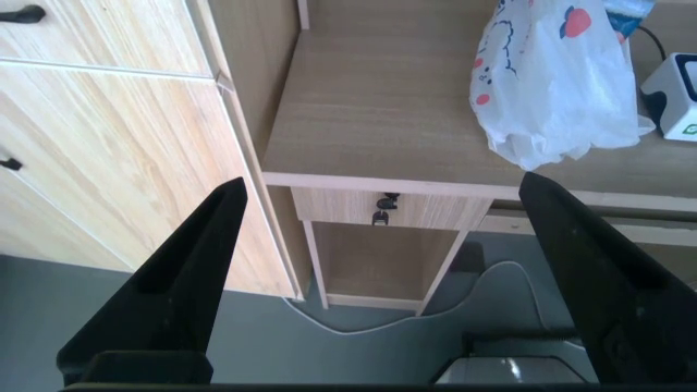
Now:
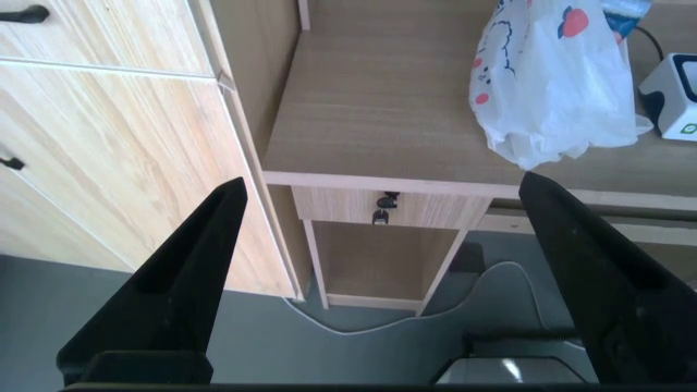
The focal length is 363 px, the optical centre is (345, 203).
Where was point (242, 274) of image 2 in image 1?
[241, 275]
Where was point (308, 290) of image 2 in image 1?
[308, 290]
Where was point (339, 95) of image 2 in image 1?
[338, 95]
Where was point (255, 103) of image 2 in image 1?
[254, 104]
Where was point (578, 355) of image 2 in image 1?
[578, 355]
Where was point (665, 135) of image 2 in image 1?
[668, 136]
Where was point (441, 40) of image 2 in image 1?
[441, 40]
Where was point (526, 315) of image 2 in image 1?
[526, 315]
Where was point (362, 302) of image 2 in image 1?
[362, 302]
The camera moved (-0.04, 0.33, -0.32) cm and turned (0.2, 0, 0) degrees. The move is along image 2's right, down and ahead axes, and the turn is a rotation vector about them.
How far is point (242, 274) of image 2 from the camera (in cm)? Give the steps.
In image 1: (241, 275)
Lens distortion: small
Corrected for the turn = (241, 275) rotated by (-0.2, 0, 0) degrees = (241, 276)
Parallax in y = 276 - 274 = 2 px, too small to triangulate
Estimated depth ≈ 91.7 cm
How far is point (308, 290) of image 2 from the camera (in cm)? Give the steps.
In image 1: (308, 290)
Lens distortion: small
Corrected for the turn = (308, 290) rotated by (-0.2, 0, 0) degrees = (308, 291)
Parallax in y = 291 - 290 = 1 px, too small to triangulate
Estimated depth ≈ 112.2 cm
